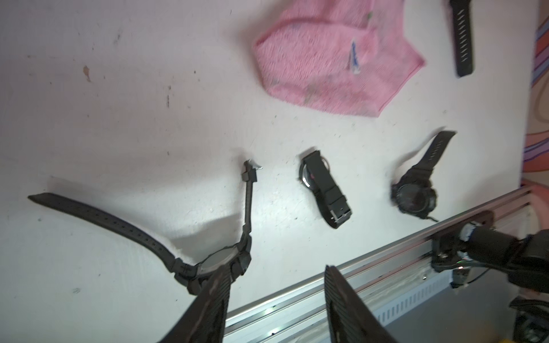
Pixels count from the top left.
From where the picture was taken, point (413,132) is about 0.293 m away.
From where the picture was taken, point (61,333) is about 0.157 m away.
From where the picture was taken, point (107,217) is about 0.151 m away.
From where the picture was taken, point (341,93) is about 0.223 m away.
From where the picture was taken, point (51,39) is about 0.138 m away.
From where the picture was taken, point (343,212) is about 0.214 m away.
